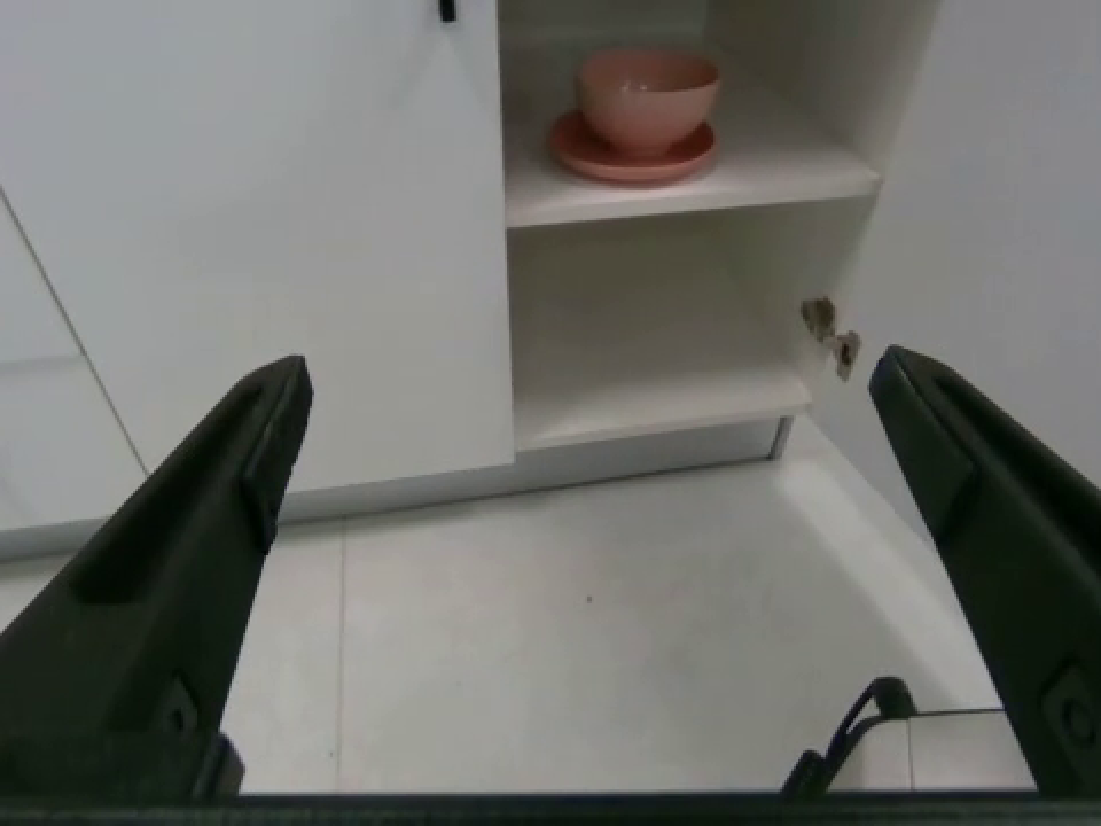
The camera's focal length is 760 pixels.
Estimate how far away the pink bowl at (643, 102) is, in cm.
70.3
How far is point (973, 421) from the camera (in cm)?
10.8
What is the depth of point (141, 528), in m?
0.088
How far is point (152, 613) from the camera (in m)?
0.078
